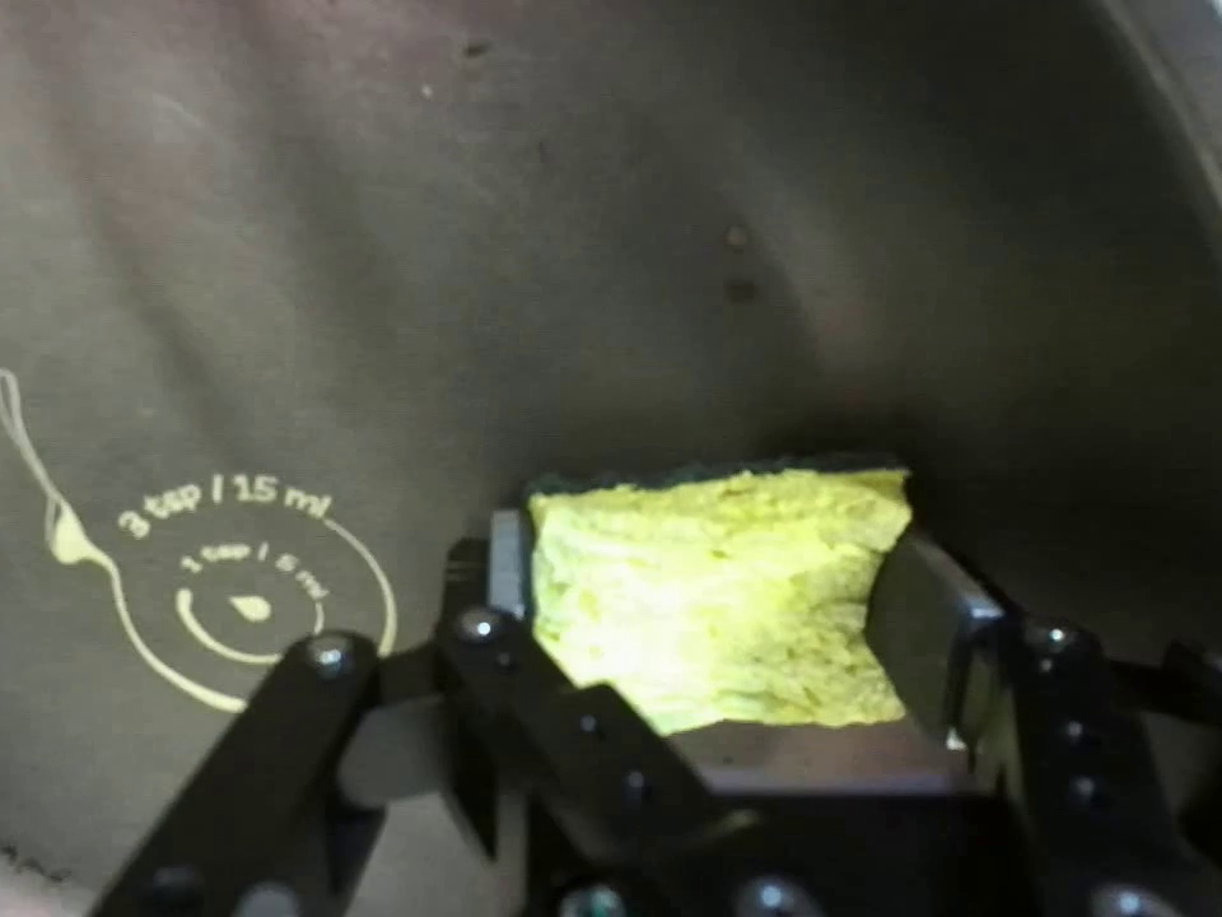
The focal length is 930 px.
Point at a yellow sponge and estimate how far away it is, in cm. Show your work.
Pixel: (710, 547)
Edges: (718, 478), (730, 721)
Span in the image = sqrt((730 - 718)^2 + (721 - 478)^2) = 243 px
Physical span: about 4.2 cm
Distance from the camera = focal length * physical span / span in the image = 930 * 4.2 / 243 = 16.1 cm
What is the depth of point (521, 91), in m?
0.136
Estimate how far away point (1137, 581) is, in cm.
17.2
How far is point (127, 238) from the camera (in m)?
0.151
